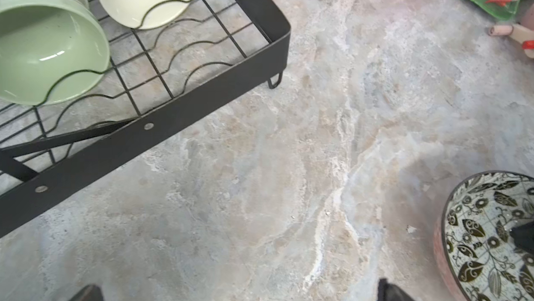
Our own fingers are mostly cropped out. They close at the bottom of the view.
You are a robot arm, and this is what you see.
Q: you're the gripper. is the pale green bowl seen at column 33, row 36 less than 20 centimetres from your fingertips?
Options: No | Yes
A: No
